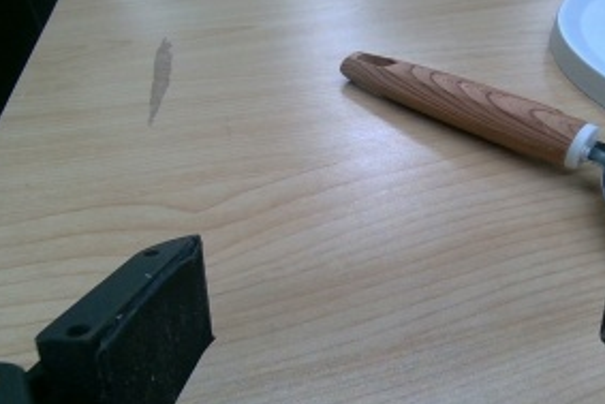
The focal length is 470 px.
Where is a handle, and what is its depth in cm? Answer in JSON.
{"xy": [492, 114], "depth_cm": 18.3}
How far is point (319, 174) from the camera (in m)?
0.185
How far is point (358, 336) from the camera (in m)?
0.135
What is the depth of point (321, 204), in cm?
17.3
